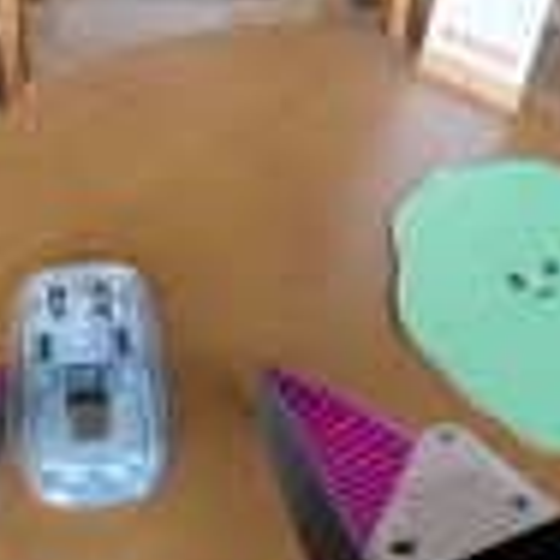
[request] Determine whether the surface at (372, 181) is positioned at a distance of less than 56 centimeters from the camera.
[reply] yep
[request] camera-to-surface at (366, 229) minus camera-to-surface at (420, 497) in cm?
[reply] 20.2
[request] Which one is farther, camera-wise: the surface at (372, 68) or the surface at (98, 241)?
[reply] surface at (372, 68)
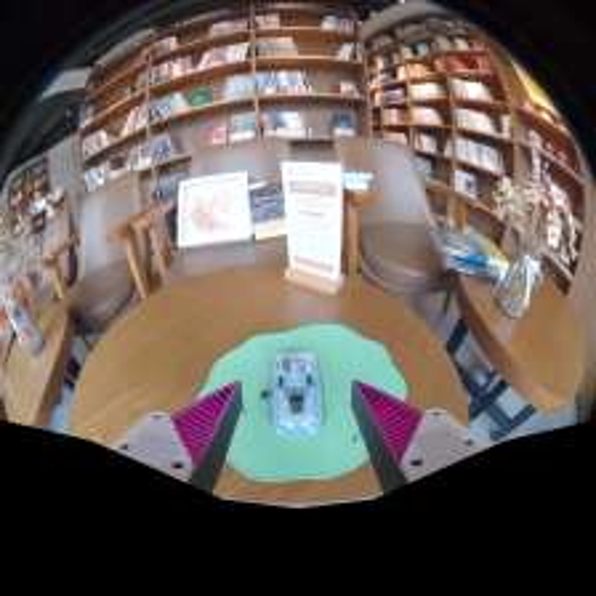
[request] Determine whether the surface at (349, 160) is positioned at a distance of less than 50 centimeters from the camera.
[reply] nope
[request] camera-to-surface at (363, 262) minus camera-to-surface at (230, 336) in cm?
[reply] 46.2
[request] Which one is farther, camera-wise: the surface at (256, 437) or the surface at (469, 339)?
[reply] surface at (469, 339)
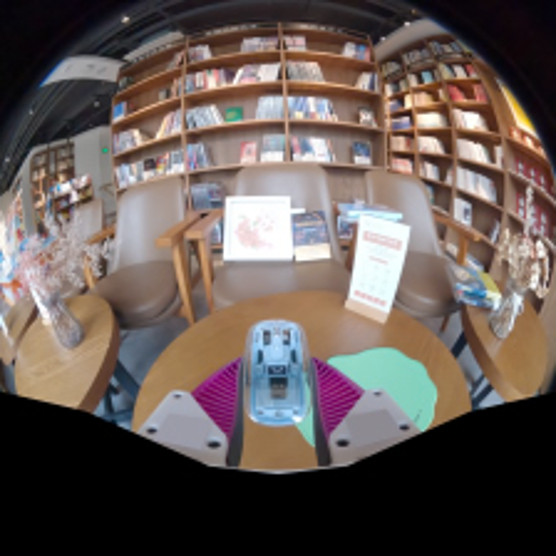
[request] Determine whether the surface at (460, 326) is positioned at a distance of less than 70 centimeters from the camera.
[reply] nope
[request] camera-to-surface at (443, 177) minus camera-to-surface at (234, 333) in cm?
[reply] 157.5
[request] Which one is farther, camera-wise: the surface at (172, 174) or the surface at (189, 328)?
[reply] surface at (172, 174)
